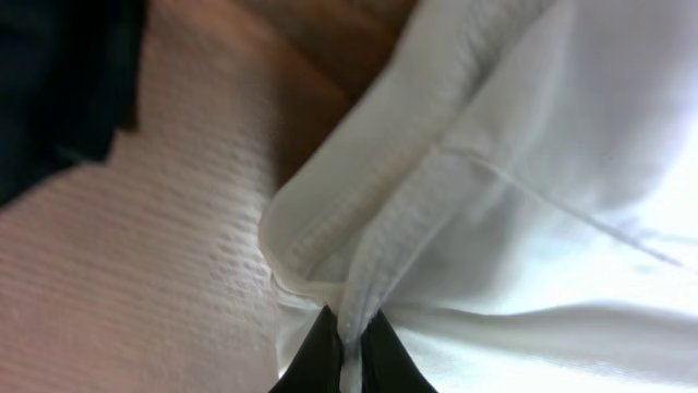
**Question:** State the up/down offset of the white fabric seen at (485, 213) from the gripper's pointing line in the gripper's frame.
**Answer:** up: 2.7 cm

**Question:** How far forward must the end effector still travel before its fingertips draw even with the white fabric seen at (485, 213)?
**Answer:** 1.2 cm

**Question:** Tell me if the white fabric seen at (485, 213) is further right than the fingers.
**Answer:** yes

